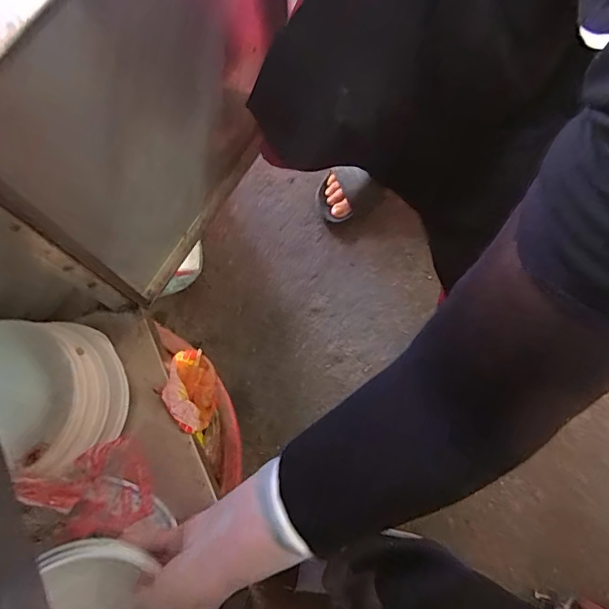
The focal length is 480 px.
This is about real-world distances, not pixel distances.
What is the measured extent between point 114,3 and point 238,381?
0.55 metres

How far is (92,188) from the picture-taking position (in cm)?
45.5

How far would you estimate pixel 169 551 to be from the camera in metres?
0.41

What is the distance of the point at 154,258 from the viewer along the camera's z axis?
64.2 cm

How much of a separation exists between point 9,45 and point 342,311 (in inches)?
23.95

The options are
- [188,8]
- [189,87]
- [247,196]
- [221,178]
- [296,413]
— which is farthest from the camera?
[247,196]

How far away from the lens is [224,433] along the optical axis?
2.271 ft

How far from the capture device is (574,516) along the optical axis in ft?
2.58

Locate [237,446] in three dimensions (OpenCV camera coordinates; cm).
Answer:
(-9.9, 20.9, 69.8)

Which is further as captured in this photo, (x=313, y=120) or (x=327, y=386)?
(x=327, y=386)

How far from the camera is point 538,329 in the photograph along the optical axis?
0.805ft

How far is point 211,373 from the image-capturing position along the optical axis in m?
0.68

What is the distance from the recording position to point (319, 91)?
0.49 metres

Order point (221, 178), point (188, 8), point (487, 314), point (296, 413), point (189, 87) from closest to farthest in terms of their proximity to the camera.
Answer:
point (487, 314) → point (188, 8) → point (189, 87) → point (221, 178) → point (296, 413)

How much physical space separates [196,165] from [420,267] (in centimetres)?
41.5

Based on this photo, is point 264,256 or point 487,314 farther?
point 264,256

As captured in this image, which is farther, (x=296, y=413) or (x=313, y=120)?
(x=296, y=413)

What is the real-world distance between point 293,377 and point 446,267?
0.32 m

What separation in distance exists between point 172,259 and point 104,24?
34.7cm

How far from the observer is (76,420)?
1.766 ft

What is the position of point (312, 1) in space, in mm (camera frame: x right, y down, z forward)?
(8, -285, 448)

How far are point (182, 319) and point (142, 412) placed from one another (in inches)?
9.55

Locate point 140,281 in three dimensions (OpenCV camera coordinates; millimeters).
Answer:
(-220, -31, 635)
